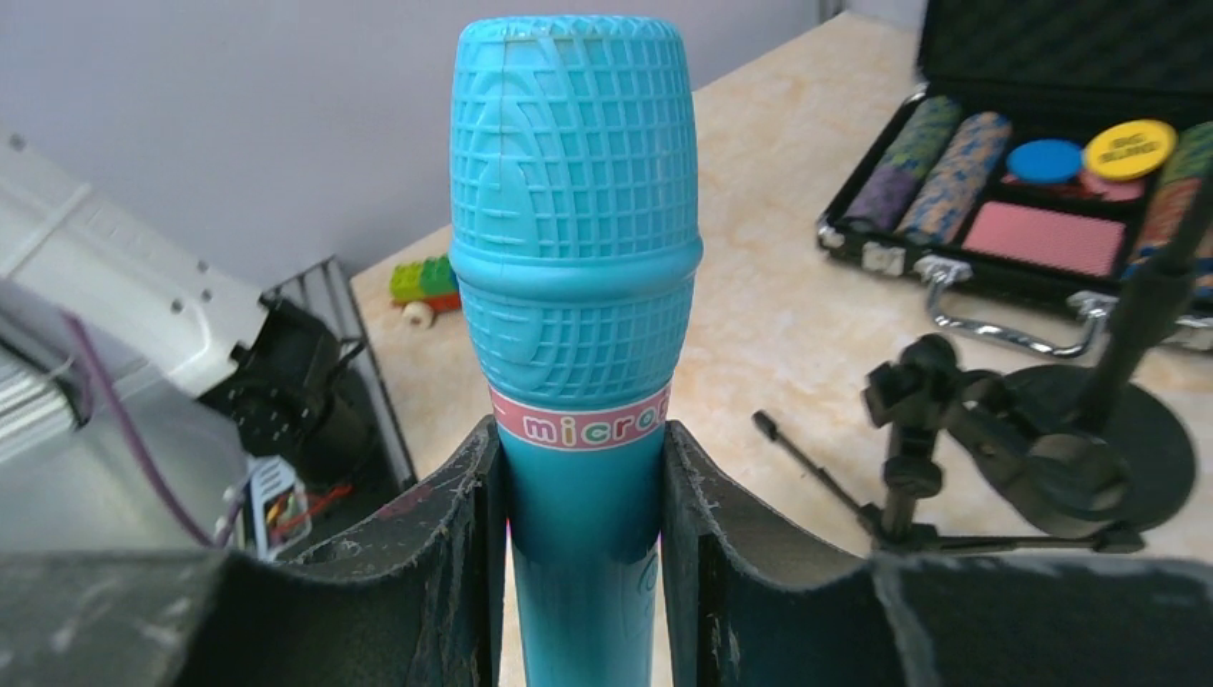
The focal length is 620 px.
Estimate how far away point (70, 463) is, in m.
0.60
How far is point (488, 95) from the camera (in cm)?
9.0
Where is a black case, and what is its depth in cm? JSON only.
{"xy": [1080, 65], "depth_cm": 50.3}
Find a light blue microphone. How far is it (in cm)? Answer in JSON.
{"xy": [574, 179], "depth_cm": 9.1}
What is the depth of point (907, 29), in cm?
72.5
